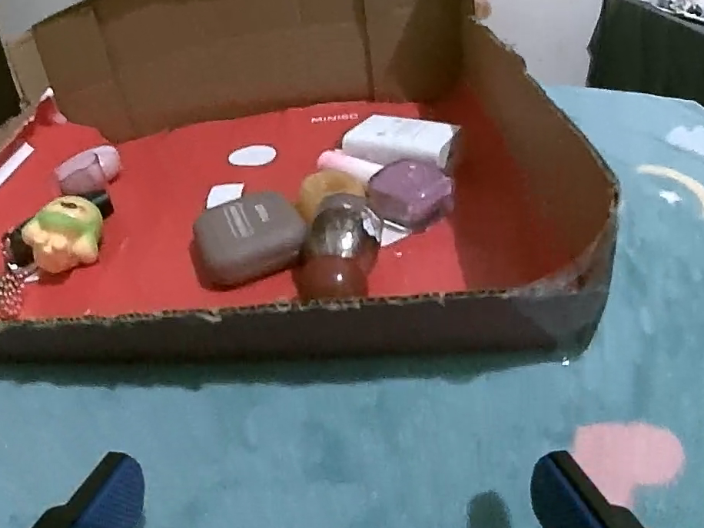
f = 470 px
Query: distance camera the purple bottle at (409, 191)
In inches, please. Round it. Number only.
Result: 8
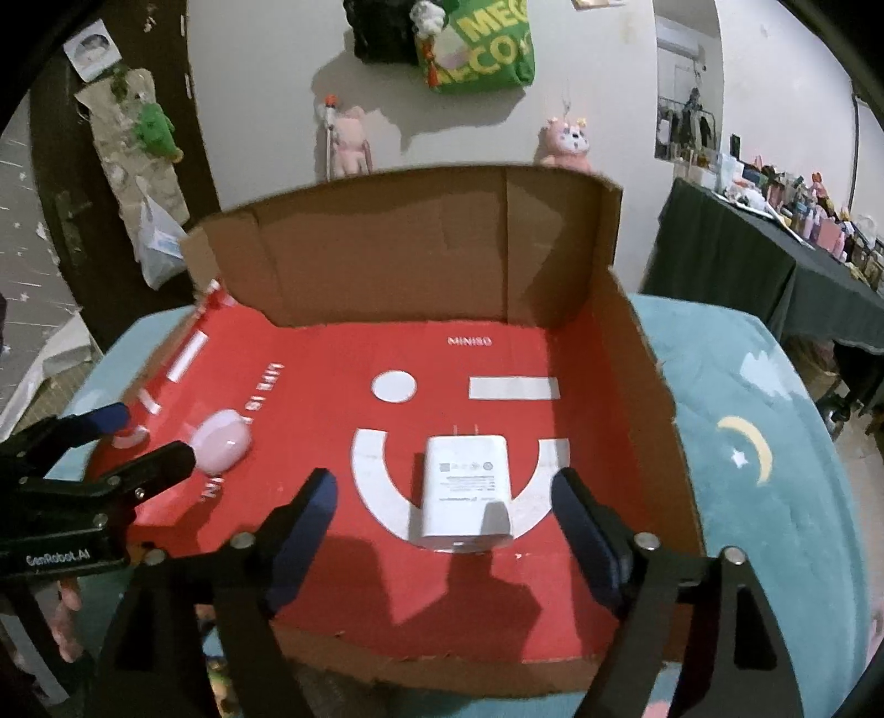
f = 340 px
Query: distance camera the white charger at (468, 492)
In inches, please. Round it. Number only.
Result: 6
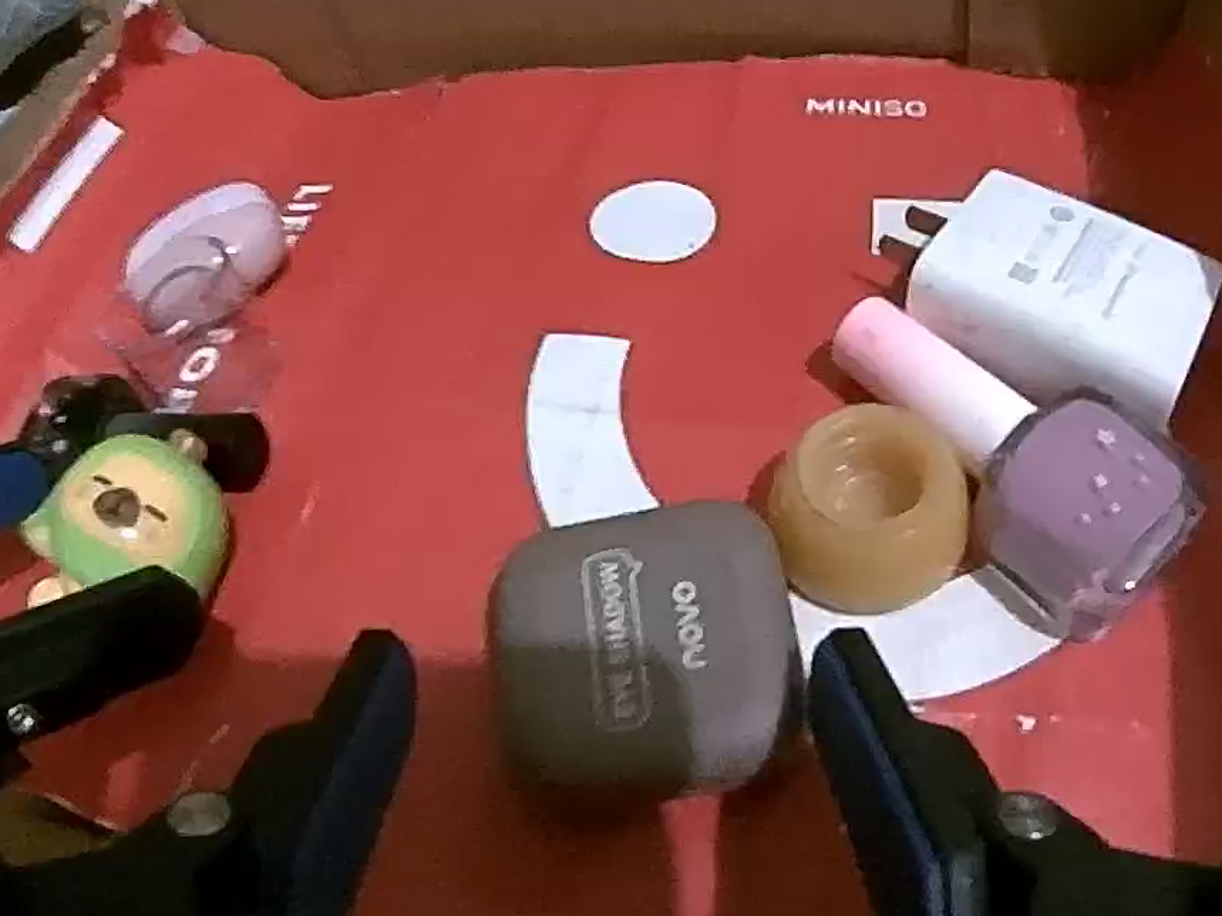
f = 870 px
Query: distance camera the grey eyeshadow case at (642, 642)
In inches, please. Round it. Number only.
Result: 5
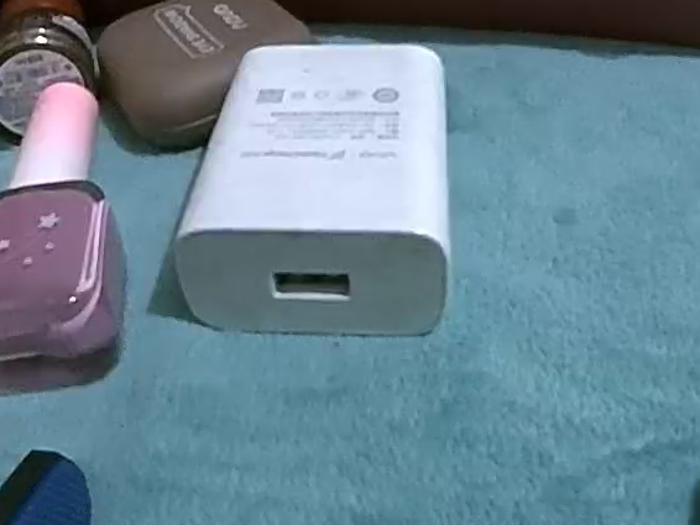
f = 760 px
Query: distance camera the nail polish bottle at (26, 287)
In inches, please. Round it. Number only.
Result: 5
